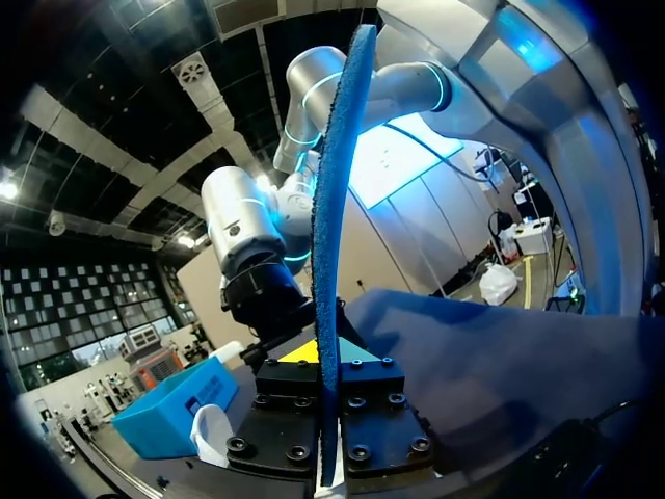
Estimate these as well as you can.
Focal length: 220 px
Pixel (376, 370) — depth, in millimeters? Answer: It's 76 millimeters away.
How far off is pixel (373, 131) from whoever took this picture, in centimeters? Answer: Depth: 167.0 centimeters.
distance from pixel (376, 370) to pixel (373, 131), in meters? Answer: 1.977 meters or so.
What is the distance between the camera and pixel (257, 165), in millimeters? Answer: 5590 millimeters from the camera.
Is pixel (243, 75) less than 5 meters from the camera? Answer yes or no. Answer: yes
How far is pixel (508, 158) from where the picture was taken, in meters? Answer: 1.520 meters or so.
